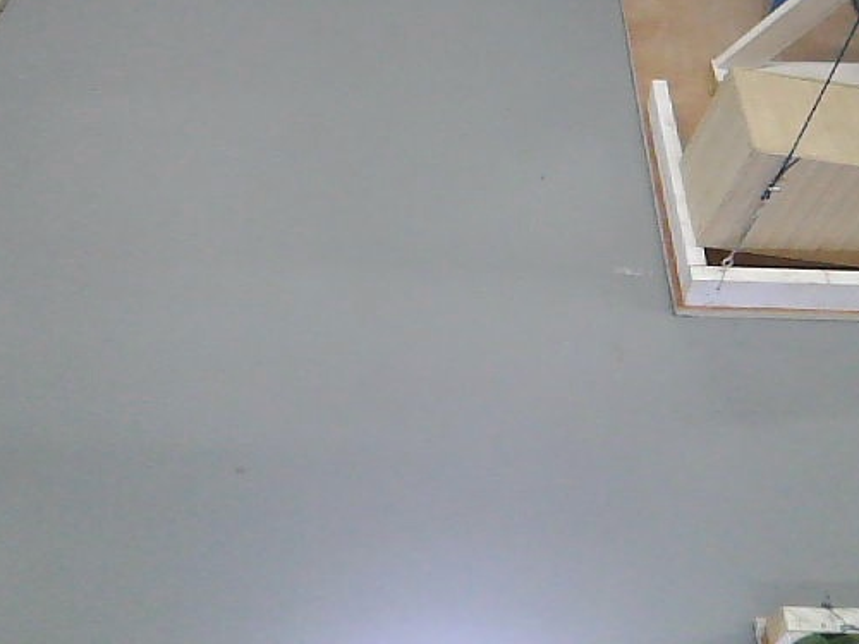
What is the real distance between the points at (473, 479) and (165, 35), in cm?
137.9
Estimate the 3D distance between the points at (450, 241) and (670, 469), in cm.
58.8
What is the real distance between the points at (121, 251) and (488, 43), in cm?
98.2
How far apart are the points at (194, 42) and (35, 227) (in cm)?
62.7
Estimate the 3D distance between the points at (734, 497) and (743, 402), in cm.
17.1
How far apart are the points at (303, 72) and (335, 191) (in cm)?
41.7
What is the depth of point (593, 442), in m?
1.38
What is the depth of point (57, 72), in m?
2.10
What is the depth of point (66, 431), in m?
1.41
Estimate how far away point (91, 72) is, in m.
2.06
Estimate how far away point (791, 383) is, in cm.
147.1
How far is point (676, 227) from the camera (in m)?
1.61
